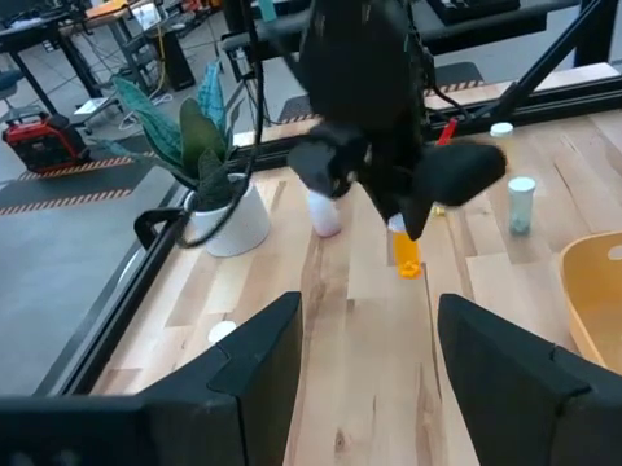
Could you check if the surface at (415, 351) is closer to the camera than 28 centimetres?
no
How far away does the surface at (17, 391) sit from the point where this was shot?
about 166.9 centimetres
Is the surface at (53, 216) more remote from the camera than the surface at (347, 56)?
yes
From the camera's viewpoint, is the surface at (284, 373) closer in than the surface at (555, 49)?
yes
